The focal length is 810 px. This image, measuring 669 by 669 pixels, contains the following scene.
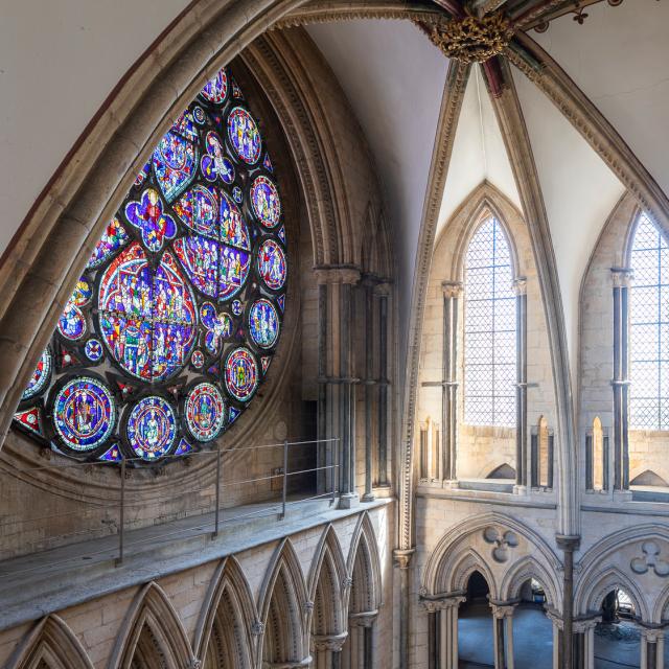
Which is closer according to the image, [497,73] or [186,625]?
[186,625]

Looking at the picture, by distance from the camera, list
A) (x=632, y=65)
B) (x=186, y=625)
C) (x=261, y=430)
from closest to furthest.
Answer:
(x=186, y=625) → (x=632, y=65) → (x=261, y=430)

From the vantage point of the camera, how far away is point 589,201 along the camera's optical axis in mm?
9773

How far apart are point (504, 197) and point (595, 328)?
2059 mm

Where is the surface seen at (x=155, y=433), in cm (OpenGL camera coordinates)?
(-170, -93, -763)

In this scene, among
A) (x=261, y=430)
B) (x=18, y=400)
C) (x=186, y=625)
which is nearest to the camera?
(x=18, y=400)

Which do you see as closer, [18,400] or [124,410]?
[18,400]

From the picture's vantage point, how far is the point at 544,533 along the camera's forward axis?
1009 centimetres

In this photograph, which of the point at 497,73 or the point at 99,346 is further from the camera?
the point at 497,73

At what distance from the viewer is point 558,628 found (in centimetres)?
995

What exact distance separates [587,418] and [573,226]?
7.93 ft

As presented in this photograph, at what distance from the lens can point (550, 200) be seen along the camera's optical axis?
9492 millimetres

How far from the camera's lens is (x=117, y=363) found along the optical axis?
7.16 meters

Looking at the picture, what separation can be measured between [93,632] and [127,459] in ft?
5.33

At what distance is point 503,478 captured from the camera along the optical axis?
35.7 ft

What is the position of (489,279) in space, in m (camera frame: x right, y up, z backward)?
(2.12, 0.75, -10.99)

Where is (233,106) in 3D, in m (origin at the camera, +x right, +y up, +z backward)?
(-1.13, 2.55, -9.00)

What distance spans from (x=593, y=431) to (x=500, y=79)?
4503mm

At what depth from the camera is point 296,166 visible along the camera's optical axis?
31.0 feet

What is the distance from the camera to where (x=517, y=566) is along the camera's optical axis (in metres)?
10.3

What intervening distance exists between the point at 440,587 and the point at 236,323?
4.59m

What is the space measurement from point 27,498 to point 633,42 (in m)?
6.56

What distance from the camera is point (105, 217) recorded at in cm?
402
